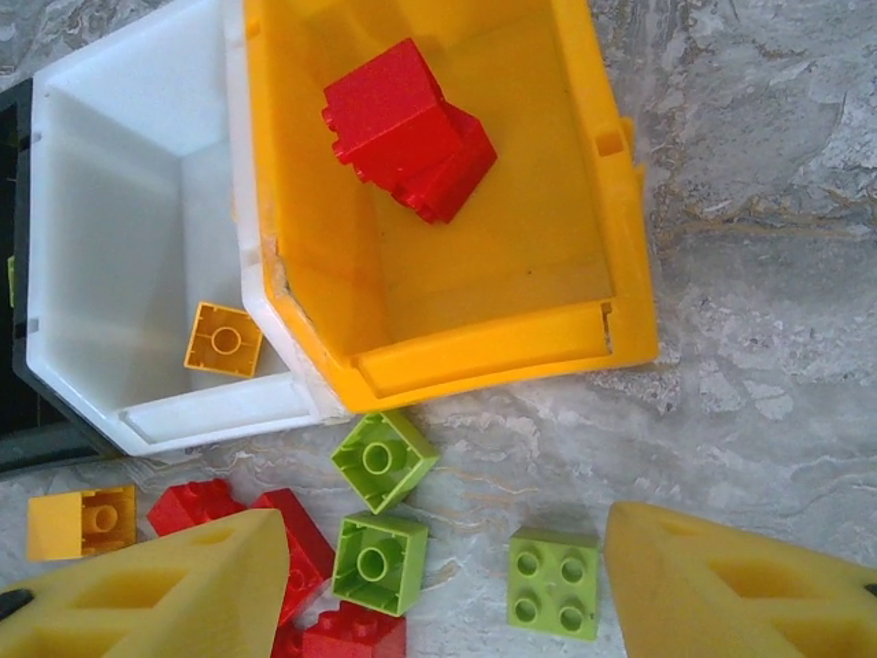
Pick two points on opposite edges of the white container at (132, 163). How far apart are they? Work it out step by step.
Physical size ≈ 18.7 cm
Edge pixels: (89, 45), (203, 443)
Size in pixels = √((203 − 89)² + (443 − 45)²) = 414 px
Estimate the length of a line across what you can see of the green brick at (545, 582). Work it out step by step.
Physical size ≈ 3.1 cm
Edge pixels: (509, 581), (597, 585)
Size in pixels = √((597 − 509)² + (585 − 581)²) = 88 px
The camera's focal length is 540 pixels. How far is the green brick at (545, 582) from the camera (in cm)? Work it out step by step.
Distance from the camera = focal length × physical size ÷ size in pixels = 540 × 3.1 ÷ 88 = 19.0 cm
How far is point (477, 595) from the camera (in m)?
0.22
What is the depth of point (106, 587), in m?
0.07
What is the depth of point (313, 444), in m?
0.26
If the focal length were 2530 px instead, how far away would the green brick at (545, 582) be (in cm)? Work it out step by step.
Distance from the camera = focal length × physical size ÷ size in pixels = 2530 × 3.1 ÷ 88 = 89.1 cm
